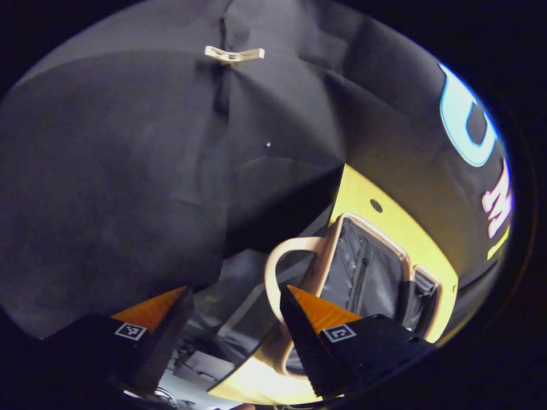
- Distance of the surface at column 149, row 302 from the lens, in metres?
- Around 0.084 metres.
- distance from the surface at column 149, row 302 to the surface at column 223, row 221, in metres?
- approx 0.419 metres
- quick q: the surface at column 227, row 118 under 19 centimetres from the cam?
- No
